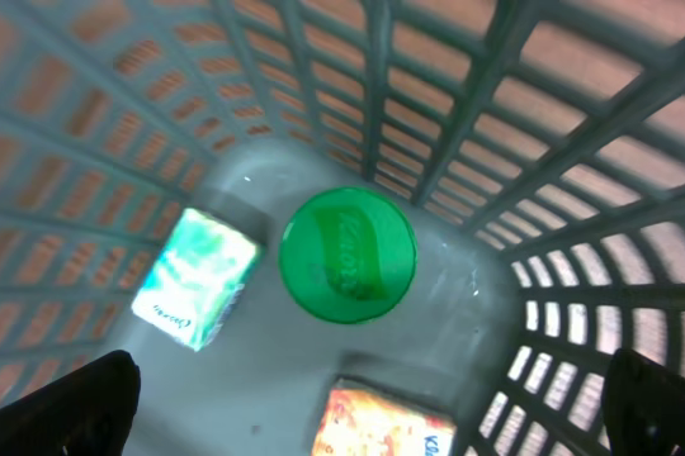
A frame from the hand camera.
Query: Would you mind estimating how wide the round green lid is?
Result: Maybe 61 millimetres.
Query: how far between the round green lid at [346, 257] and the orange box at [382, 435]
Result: About 121 millimetres apart.
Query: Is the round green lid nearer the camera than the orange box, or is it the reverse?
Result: It's the round green lid.
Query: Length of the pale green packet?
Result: Roughly 76 millimetres.
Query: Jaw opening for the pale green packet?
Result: Just about 54 millimetres.
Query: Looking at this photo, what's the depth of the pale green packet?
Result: Estimated at 251 millimetres.
